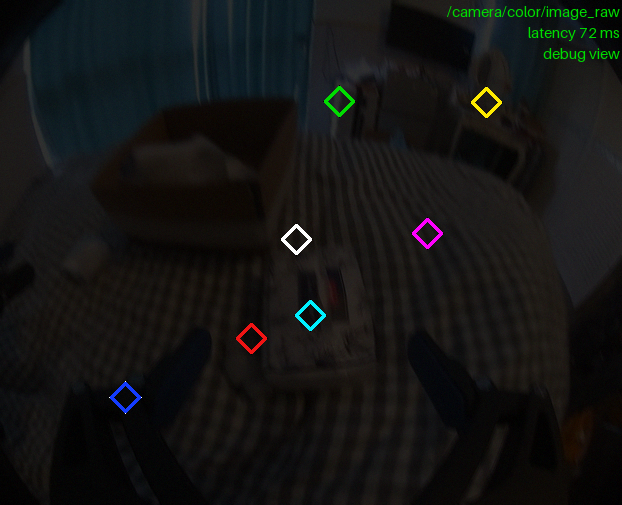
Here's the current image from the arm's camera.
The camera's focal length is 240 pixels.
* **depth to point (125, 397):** 49 millimeters.
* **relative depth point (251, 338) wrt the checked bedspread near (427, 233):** -60 millimeters.
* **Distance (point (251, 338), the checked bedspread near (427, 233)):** 240 millimeters.
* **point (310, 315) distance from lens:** 177 millimeters.
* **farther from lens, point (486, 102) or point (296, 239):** Point (486, 102).
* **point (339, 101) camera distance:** 1362 millimeters.
